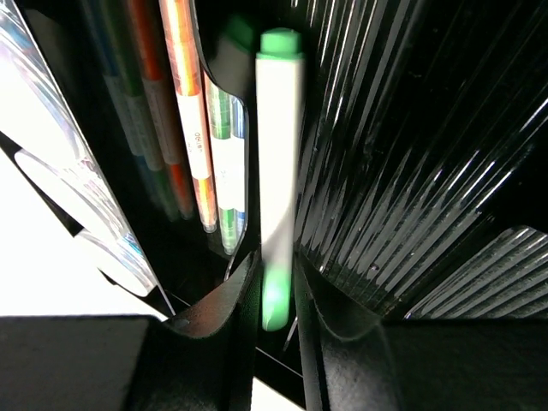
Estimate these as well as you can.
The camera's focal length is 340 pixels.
Can you tell how far the spot at (x=61, y=106) is from the camera?
10.3 centimeters
What's the as-the-crow-flies distance from the spot at (x=499, y=305) to the spot at (x=61, y=106)?
17.0 centimeters
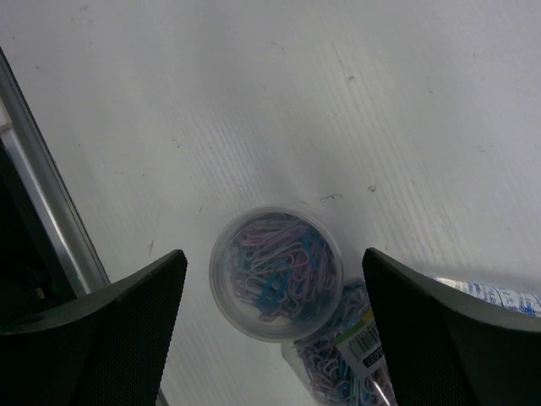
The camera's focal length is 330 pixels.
Can you tell how far the spot at (x=524, y=161) is from the camera?
16.9 centimeters
What's the as-the-crow-flies distance from the spot at (x=524, y=161) to the spot at (x=217, y=382)?
21.3 centimeters
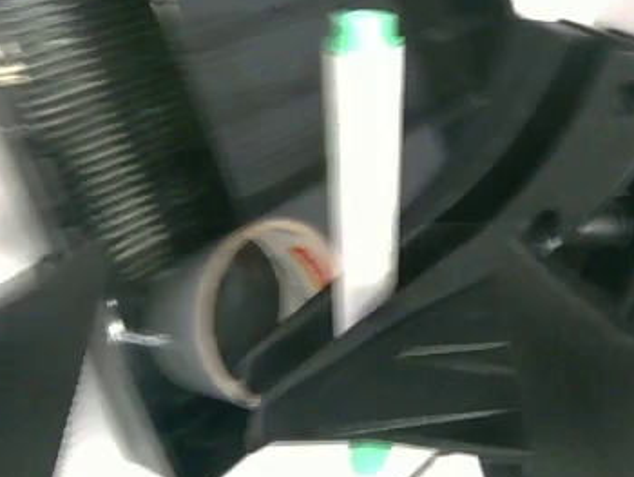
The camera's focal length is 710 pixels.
Can you tell how far the spot at (x=323, y=66) is from the camera?
39.4 centimeters
What's the as-the-crow-flies distance from the spot at (x=426, y=421) to the spot at (x=268, y=318)?
20.3 centimeters
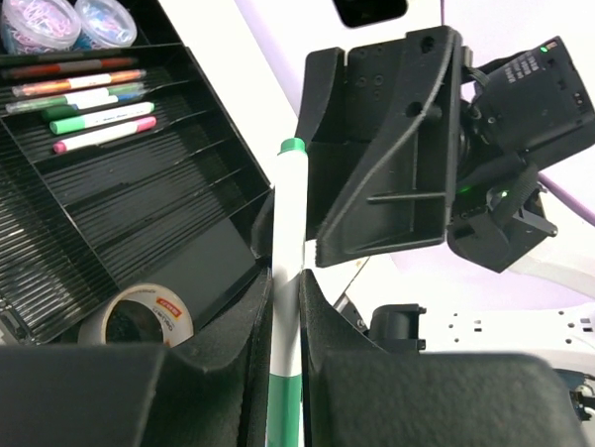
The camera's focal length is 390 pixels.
Can you tell how far the spot at (x=440, y=202) is from the camera?
18.3 centimeters
What's the as-the-crow-flies distance from the spot at (x=286, y=181) to the spot at (x=190, y=143)?
37.7 centimeters
